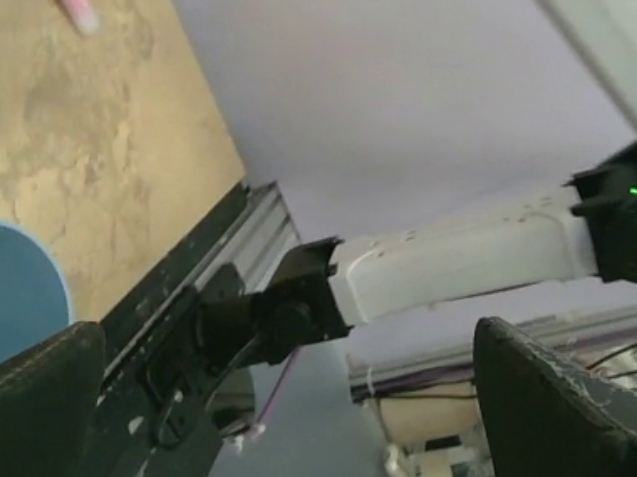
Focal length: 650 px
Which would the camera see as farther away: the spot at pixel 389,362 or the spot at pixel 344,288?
spot at pixel 389,362
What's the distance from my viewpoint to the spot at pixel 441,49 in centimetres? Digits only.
72.8
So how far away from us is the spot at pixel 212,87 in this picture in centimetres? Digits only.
80.6
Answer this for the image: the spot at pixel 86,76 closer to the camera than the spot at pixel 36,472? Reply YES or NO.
NO
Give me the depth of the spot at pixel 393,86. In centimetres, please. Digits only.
75.8
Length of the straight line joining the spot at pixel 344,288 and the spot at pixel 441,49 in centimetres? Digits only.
35.5
